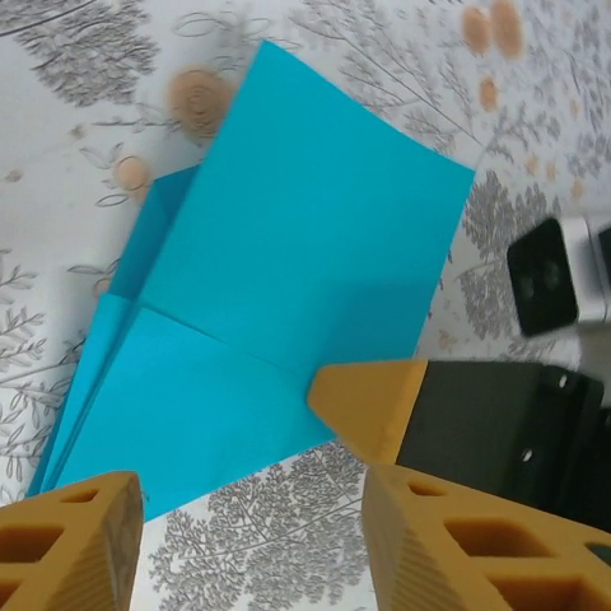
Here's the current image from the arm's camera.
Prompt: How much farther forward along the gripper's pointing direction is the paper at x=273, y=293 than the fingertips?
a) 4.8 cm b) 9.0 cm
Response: b

